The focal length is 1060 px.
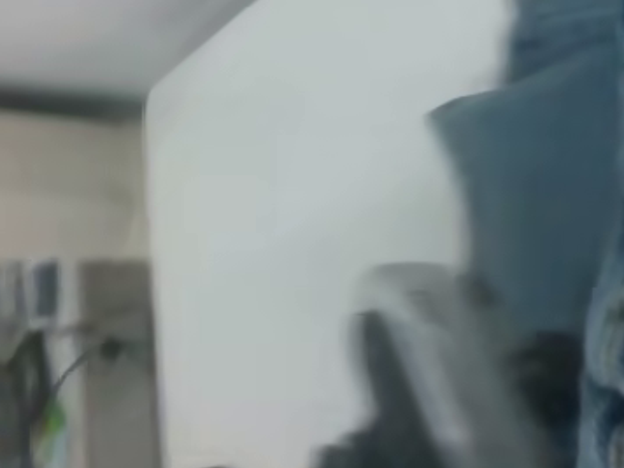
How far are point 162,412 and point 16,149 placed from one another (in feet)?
0.903

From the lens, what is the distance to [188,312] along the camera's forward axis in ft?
2.863

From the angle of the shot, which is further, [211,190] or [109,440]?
[109,440]

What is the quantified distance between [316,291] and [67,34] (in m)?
0.377

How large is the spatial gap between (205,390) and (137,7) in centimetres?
30.8

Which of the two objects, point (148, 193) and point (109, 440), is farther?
point (109, 440)

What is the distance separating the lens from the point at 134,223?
3.405ft

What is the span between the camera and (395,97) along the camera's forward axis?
1.869 ft

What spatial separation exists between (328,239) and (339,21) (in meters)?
0.130

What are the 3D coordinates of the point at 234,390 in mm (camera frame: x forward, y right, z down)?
(790, -57, 115)

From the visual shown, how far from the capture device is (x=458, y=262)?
522 mm

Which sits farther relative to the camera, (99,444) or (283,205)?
(99,444)

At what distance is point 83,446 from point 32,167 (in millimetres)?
776

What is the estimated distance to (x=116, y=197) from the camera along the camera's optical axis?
3.369ft

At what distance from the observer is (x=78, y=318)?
1681 mm

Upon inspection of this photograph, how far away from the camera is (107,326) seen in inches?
67.06

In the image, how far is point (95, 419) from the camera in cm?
168.2

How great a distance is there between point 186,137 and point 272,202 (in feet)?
0.573

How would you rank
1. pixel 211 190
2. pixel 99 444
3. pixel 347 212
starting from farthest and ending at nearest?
pixel 99 444
pixel 211 190
pixel 347 212

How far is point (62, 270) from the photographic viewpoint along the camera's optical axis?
67.33 inches

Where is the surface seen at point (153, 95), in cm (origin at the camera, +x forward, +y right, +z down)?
(93.4, -13.8, -12.1)

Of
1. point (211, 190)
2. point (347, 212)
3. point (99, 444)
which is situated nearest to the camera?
point (347, 212)

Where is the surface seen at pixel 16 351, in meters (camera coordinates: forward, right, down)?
(1.956, -0.529, 0.211)
